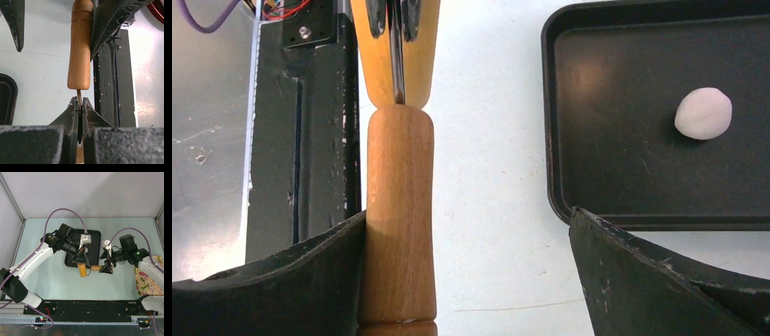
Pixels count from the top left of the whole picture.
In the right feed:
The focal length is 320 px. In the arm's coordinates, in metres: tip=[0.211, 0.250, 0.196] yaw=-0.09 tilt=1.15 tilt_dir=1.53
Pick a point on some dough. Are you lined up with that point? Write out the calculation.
Dough: pixel (703, 113)
Spot straight below the gripper: (495, 241)
Offset right in the picture: about 0.195 m
Offset up in the picture: about 0.112 m
Picture right, in the arm's axes = (cos(yaw), sin(yaw)) = (cos(-0.09), sin(-0.09)) = (0.996, -0.090)
Picture up, in the arm's axes = (-sin(yaw), cos(yaw)) = (0.090, 0.996)
Move = offset right * picture right + offset up * picture up = 0.195 * (0.996, -0.090) + 0.112 * (0.090, 0.996) = (0.204, 0.094) m
New position = tip + move = (0.211, 0.250) + (0.204, 0.094) = (0.415, 0.344) m
Length of the move = sqrt(0.204^2 + 0.094^2) = 0.225 m
Lined up (within 0.02 m)? 0.225 >= 0.02, so no
